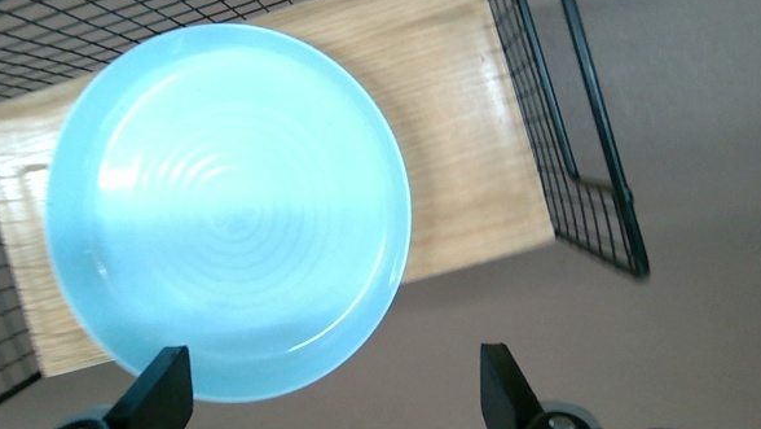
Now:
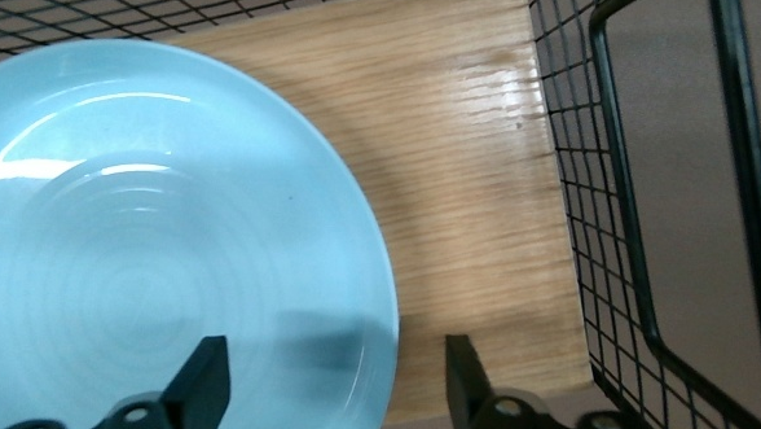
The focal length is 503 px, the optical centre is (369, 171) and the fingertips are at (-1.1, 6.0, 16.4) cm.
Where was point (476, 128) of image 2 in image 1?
[453, 63]
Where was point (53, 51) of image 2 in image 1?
[171, 36]
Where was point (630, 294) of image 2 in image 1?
[562, 156]
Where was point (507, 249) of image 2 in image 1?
[483, 146]
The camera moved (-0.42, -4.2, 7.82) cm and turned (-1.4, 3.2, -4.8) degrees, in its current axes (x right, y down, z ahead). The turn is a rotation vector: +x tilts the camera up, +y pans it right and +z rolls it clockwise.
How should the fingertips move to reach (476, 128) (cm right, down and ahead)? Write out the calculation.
In image 1: (453, 63)
Lens distortion: small
With the camera's turn undone = (453, 63) rotated by (1.4, -3.2, 4.8) degrees = (434, 57)
Parallax in y = 57 − 128 = -71 px
Pixels from centre = 57 − 171 = -114 px
Depth = (focal length × move down − pixels from centre × move ahead) / parallax = (503 × (-4.2) − (-114) × 7.82) / (-71) = (-2112.6 − (-891.48)) / (-71) = -1221.12 / (-71) = 17.2 cm
Right of the camera = (x − centre x) × depth / focal length = (476 − 369) × 17.2 / 503 = 3.7 cm
Down from the camera = (y − centre y) × depth / focal length = (128 − 171) × 17.2 / 503 = -1.5 cm
Offset = (right, down, depth) − fingertips = (3.7, -1.5, 17.2) − (-1.1, 6.0, 16.4) = (4.8, -7.5, 0.8) cm
Is that point where the fingertips would close? no
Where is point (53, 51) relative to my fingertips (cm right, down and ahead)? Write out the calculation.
In image 1: (171, 36)
Lens distortion: small
With the camera's turn undone = (171, 36) rotated by (1.4, -3.2, 4.8) degrees = (149, 2)
Parallax in x = 149 − 53 = 96 px
Pixels from centre = 149 − 369 = -220 px
Depth = (focal length × move right − pixels from centre × move ahead) / parallax = (503 × (-0.42) − (-220) × 7.82) / 96 = (-211.26 − (-1720.4)) / 96 = 1509.14 / 96 = 15.7 cm
Right of the camera = (x − centre x) × depth / focal length = (53 − 369) × 15.7 / 503 = -9.9 cm
Down from the camera = (y − centre y) × depth / focal length = (51 − 171) × 15.7 / 503 = -3.7 cm
Offset = (right, down, depth) − fingertips = (-9.9, -3.7, 15.7) − (-1.1, 6.0, 16.4) = (-8.8, -9.7, -0.7) cm
Is that point where the fingertips would close? no
